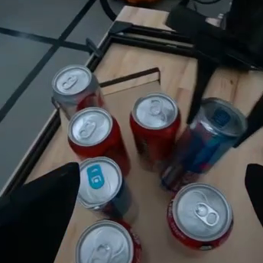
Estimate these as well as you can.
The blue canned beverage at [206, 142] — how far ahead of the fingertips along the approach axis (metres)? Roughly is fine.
0.14 meters.
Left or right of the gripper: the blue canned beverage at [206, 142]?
Right.
